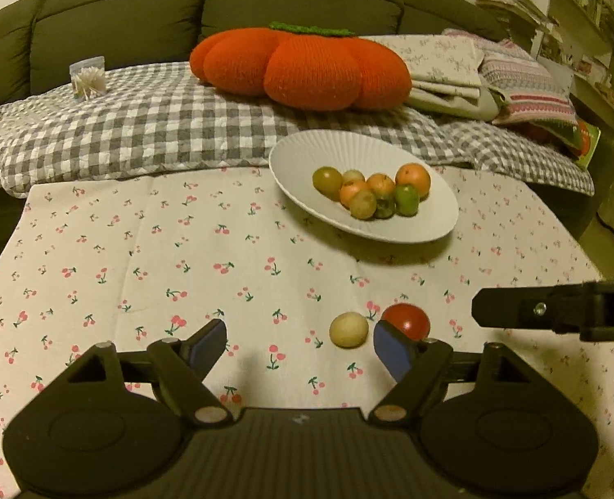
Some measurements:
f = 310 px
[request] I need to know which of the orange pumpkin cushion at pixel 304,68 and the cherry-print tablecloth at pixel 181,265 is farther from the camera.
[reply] The orange pumpkin cushion.
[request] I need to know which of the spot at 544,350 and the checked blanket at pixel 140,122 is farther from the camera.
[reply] The checked blanket at pixel 140,122.
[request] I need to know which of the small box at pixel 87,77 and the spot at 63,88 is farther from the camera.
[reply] The spot at 63,88.
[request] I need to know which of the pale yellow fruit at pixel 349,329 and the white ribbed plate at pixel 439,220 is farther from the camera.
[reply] The white ribbed plate.
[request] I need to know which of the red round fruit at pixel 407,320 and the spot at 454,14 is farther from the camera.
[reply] The spot at 454,14.
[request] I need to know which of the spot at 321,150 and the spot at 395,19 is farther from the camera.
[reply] The spot at 395,19.
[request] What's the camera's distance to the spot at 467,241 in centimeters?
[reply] 31.7 cm.
